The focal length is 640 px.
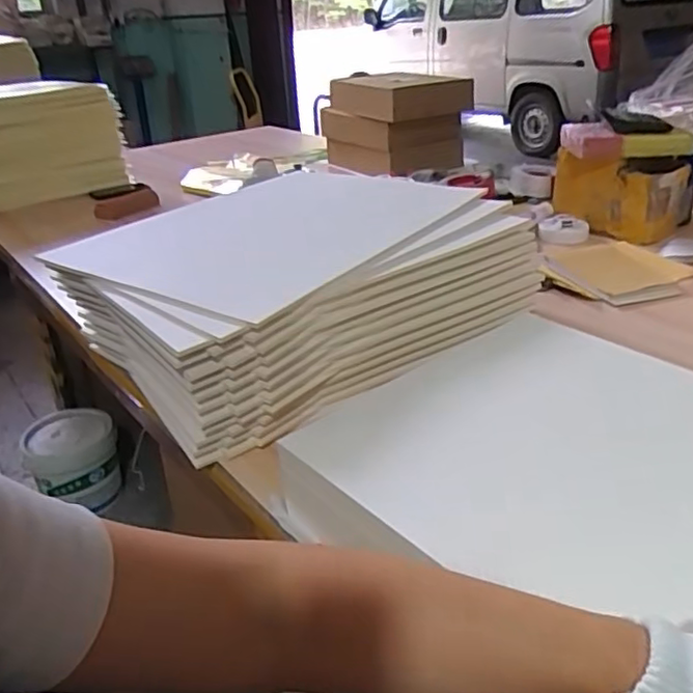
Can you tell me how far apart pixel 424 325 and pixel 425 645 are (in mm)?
542

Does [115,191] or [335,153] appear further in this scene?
[335,153]

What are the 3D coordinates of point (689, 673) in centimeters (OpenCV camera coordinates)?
(17.3, 16.5, 32.0)

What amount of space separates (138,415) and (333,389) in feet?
2.382

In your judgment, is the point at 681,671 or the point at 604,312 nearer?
the point at 681,671

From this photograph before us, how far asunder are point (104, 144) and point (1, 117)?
280 millimetres

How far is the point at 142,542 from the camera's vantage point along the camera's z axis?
35.0cm

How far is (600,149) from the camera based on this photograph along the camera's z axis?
4.342 feet

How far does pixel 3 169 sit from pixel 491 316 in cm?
160.9

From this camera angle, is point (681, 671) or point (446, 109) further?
point (446, 109)

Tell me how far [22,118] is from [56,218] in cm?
29.2

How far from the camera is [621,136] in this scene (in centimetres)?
128.4

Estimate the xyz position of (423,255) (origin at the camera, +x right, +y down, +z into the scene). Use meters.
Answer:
(0.102, -0.120, 0.840)

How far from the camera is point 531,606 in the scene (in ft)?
1.198

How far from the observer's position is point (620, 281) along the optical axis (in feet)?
3.712

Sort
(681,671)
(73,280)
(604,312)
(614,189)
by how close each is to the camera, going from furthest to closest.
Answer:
(614,189) → (604,312) → (73,280) → (681,671)

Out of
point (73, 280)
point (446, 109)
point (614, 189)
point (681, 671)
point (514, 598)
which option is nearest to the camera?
point (681, 671)

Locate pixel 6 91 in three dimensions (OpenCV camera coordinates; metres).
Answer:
(-0.960, -0.720, 1.796)

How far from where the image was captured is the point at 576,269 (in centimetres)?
119.8

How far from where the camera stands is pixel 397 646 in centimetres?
35.6

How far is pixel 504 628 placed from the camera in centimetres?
35.4

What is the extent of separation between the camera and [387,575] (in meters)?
0.370

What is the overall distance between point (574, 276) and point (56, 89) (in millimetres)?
1532
